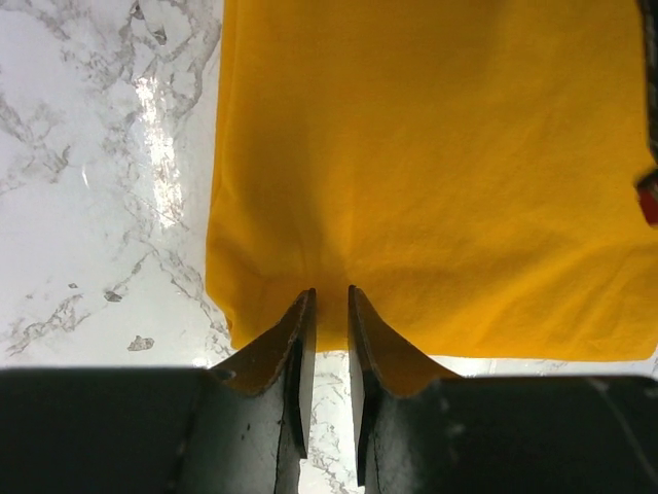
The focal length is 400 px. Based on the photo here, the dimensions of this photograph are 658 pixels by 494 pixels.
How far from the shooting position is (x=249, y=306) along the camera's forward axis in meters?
0.160

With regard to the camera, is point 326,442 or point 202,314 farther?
point 326,442

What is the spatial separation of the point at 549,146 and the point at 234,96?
0.118m

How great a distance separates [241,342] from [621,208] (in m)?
0.169

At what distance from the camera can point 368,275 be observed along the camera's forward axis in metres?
0.166

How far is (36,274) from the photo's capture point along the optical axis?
0.149m

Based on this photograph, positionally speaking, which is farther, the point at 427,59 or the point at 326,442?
the point at 326,442

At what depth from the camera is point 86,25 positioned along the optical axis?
0.121m

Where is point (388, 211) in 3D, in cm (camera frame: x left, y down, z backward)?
(-2.1, -1.4, -15.6)

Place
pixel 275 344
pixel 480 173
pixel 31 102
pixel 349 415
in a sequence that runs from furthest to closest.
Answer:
1. pixel 349 415
2. pixel 480 173
3. pixel 31 102
4. pixel 275 344

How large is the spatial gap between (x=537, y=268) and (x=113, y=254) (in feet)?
0.570

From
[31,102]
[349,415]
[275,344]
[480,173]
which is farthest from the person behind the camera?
[349,415]

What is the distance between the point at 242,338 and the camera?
0.164 m

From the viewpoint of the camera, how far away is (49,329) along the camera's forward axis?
0.523ft

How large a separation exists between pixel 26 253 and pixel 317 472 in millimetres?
179

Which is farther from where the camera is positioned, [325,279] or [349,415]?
[349,415]

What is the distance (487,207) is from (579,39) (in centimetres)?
6.5

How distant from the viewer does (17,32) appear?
0.118 m

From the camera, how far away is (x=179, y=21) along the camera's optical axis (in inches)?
4.90

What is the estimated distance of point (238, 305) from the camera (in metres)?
0.159

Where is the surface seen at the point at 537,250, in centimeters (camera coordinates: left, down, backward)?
(-8.6, 0.1, -17.1)

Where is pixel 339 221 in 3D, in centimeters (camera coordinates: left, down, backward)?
(-0.2, -1.0, -15.5)

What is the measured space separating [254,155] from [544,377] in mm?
123
